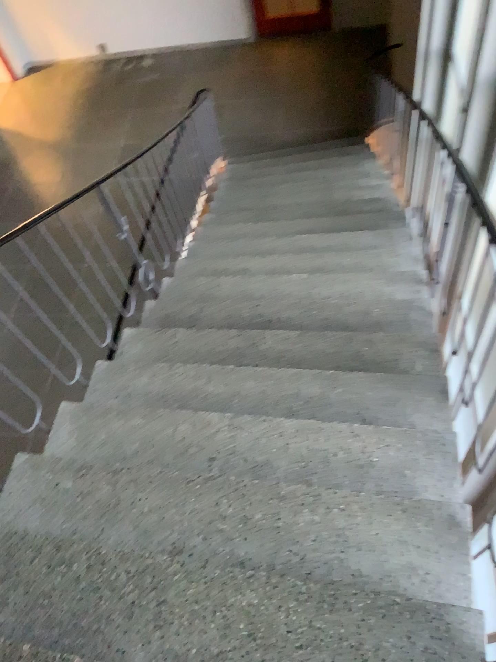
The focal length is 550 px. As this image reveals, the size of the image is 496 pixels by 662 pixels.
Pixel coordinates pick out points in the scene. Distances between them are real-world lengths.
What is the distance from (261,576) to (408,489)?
61 cm

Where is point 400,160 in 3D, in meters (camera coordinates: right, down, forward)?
(1.35, -1.44, 4.82)

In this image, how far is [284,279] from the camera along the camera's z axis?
334cm

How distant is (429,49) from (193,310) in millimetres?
3168

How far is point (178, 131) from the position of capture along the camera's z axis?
4016 millimetres

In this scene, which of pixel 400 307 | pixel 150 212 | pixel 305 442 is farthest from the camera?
pixel 150 212

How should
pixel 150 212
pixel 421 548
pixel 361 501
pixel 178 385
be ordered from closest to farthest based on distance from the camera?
pixel 421 548
pixel 361 501
pixel 178 385
pixel 150 212

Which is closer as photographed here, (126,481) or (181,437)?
(126,481)

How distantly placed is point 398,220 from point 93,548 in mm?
3209

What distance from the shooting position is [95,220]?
2596 mm

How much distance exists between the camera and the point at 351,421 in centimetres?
220

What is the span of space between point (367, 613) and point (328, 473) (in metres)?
0.54

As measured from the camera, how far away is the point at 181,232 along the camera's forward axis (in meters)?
3.85

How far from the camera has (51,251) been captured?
7.24 ft

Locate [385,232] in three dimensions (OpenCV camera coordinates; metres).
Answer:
(0.97, -0.64, 3.85)

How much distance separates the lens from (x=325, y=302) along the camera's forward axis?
10.00 feet

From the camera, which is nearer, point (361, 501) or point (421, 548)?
point (421, 548)

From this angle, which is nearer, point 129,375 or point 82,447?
point 82,447

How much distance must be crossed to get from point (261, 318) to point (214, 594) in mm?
1650

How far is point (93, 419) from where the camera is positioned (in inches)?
90.3

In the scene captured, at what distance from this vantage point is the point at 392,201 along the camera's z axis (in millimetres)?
4438

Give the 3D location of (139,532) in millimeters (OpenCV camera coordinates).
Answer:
(-349, 678, 1786)

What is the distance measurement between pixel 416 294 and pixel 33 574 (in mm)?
2277
